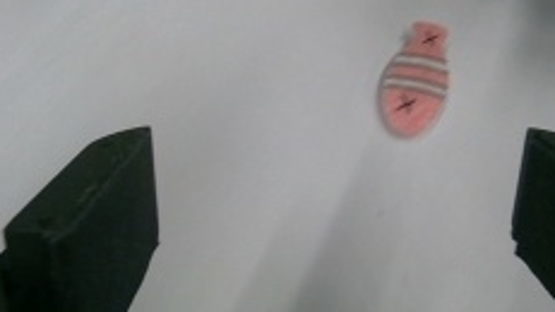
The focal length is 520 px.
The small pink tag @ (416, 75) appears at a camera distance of 20.7 centimeters.
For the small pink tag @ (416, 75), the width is 2.8 centimeters.
